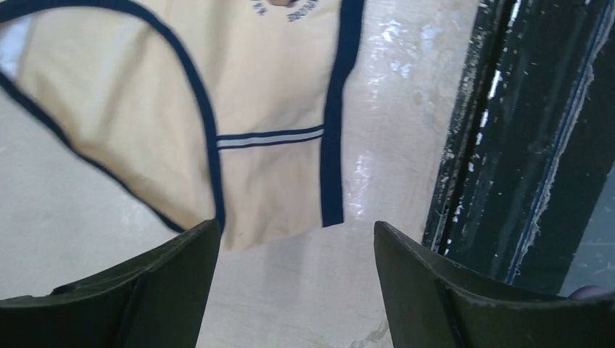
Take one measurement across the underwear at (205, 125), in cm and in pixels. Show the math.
Real span ≈ 17.8 cm
Endpoints: (44, 125), (341, 125)
Span in the image = 341 − 44 = 297 px
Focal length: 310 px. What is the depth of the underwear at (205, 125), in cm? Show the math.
Depth = focal length × real span / span in the image = 310 × 17.8 / 297 = 18.6 cm
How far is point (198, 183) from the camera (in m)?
0.203
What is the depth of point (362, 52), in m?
0.195
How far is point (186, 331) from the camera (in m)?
0.107
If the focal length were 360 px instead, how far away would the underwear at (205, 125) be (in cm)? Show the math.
Depth = focal length × real span / span in the image = 360 × 17.8 / 297 = 21.6 cm
